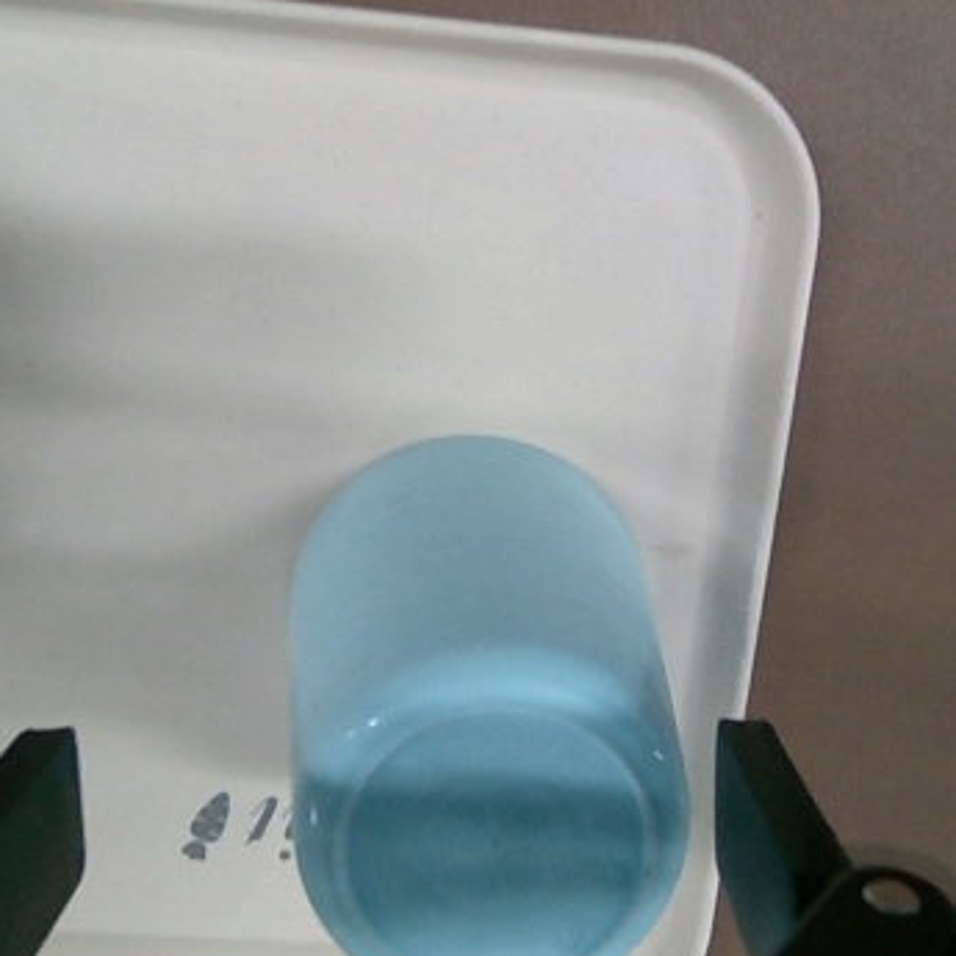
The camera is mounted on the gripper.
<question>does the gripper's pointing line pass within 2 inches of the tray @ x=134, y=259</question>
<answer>Nope</answer>
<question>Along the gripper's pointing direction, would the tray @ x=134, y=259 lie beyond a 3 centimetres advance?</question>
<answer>Yep</answer>
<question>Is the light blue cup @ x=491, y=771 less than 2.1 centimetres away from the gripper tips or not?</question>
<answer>Nope</answer>
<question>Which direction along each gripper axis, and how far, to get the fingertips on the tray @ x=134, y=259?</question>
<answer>Left: 2.2 inches / up: 2.9 inches / forward: 2.1 inches</answer>
